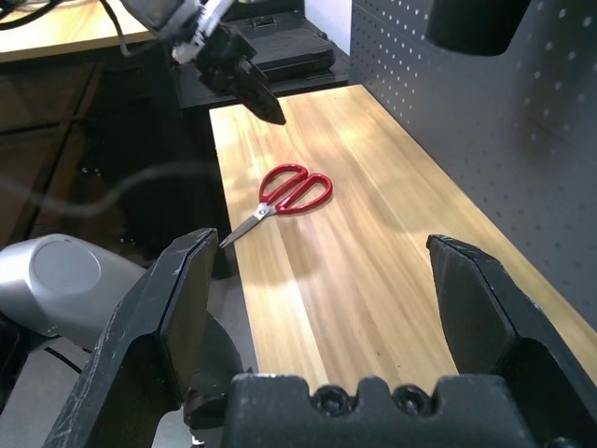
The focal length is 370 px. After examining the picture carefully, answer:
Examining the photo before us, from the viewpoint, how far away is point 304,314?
1.129 ft

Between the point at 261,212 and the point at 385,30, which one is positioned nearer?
the point at 261,212

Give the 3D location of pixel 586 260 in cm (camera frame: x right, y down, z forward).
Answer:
(25.1, 3.1, 31.1)

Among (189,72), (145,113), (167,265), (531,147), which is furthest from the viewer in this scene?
(189,72)

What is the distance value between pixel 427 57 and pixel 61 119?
187.7cm

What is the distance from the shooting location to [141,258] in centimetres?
117.4

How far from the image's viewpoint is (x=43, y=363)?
1.029m

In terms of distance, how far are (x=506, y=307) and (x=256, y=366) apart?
0.902 metres

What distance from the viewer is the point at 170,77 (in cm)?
77.5

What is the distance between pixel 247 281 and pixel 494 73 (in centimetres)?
32.5

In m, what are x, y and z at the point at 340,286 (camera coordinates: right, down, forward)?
(0.048, 0.061, 0.365)

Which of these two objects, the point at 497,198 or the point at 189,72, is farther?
the point at 189,72

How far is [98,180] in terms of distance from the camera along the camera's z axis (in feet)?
3.133

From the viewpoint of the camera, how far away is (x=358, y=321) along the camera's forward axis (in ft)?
1.099

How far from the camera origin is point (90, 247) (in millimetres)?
355

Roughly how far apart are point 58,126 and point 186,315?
6.701ft

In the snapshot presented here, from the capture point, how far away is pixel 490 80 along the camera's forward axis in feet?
1.229

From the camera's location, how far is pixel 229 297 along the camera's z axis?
3.516 feet

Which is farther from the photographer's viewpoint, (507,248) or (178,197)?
(178,197)

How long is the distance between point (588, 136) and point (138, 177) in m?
0.930

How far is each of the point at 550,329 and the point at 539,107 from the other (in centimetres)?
32.1

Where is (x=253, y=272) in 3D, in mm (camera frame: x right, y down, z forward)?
(-39, 50, 384)

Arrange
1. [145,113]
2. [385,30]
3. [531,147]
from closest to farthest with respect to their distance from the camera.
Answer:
[531,147], [385,30], [145,113]
